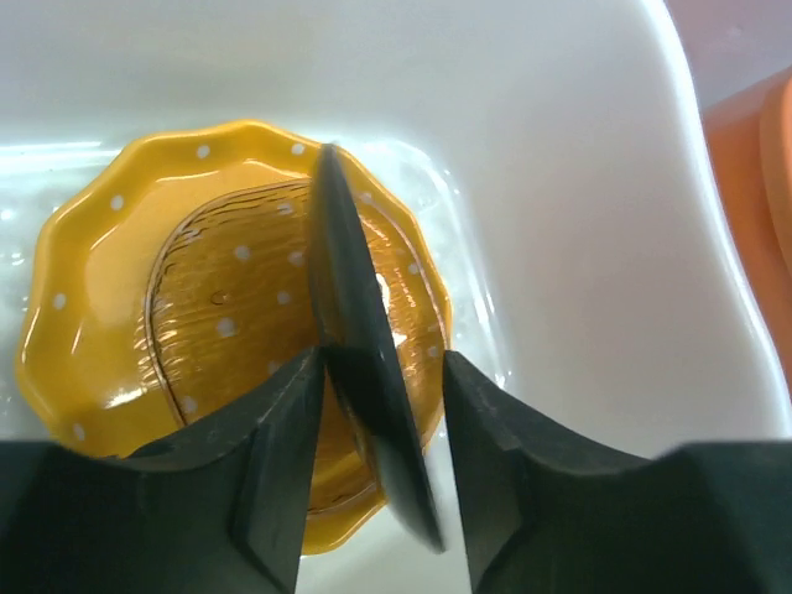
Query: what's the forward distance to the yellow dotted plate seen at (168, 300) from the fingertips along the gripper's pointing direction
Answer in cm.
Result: roughly 4.9 cm
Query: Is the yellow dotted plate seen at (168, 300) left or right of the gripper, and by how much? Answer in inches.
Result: left: 3.6 in
